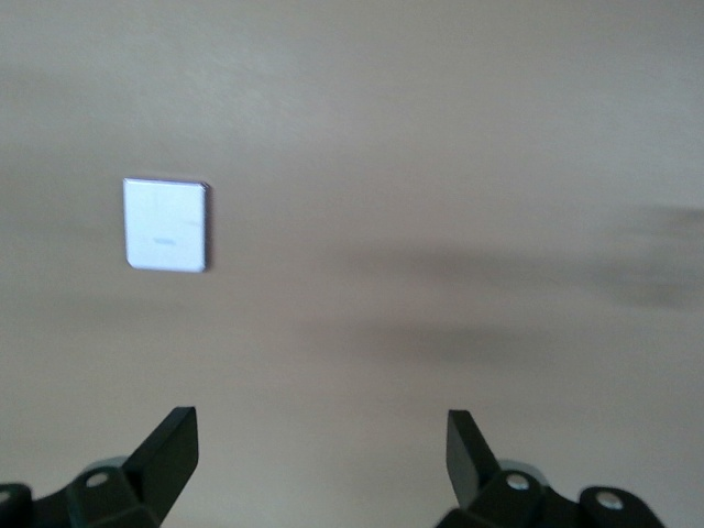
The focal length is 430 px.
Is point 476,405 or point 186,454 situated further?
point 476,405

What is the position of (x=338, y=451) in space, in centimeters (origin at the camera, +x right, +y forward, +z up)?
(-1.9, 47.7, -20.9)

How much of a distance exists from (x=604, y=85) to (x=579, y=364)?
27.7 centimetres

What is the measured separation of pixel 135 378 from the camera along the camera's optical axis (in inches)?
18.05

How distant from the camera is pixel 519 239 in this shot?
418mm

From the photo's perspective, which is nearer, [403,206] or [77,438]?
[403,206]

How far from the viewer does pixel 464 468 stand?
0.124 m

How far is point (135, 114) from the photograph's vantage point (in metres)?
0.395

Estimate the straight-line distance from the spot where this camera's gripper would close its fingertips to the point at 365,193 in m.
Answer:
0.278

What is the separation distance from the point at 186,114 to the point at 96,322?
236 mm

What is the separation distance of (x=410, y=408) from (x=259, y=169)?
0.296m

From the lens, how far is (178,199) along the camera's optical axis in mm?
399

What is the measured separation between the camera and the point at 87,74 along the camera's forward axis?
38.7 centimetres

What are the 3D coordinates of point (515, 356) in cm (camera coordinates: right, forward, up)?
(16.9, 44.7, -9.6)

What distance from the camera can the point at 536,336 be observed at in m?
0.441

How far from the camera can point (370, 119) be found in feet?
1.291

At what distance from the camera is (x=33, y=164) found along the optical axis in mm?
406

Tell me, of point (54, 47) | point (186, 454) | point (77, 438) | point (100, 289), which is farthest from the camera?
point (77, 438)

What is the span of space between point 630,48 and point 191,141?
408 millimetres

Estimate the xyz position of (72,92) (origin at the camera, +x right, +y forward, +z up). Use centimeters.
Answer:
(-26.2, 39.1, 16.0)

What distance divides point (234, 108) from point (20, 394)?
392 millimetres

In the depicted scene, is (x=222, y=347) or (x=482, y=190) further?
(x=222, y=347)

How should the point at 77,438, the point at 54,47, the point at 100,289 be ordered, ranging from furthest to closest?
the point at 77,438 → the point at 100,289 → the point at 54,47

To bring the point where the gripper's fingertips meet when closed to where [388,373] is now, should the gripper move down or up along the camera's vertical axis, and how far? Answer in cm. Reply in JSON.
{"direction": "down", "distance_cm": 5.5}

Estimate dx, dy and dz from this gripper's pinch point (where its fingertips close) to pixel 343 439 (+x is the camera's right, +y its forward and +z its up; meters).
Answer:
(-0.002, 0.309, -0.134)

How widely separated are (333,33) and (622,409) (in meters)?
0.486

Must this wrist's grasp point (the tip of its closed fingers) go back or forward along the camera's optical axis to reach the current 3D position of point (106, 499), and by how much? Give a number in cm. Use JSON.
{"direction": "back", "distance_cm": 6.5}
